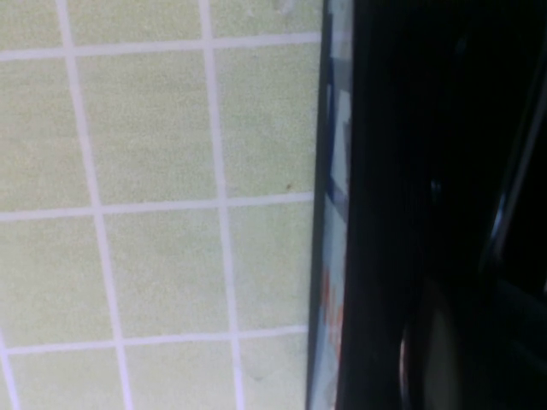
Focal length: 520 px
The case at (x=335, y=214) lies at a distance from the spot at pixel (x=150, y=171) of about 58 millimetres.
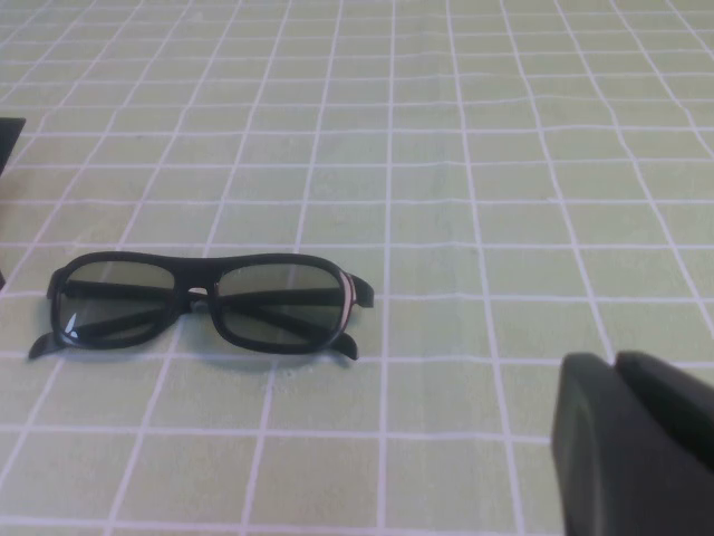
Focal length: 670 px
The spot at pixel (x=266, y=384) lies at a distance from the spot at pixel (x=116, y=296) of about 91 millimetres.
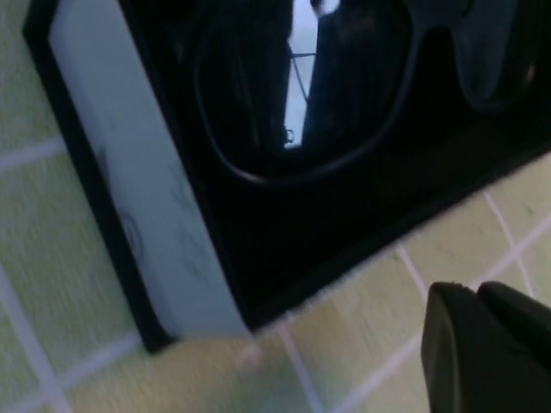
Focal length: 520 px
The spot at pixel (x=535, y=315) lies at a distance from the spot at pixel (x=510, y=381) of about 27 millimetres.
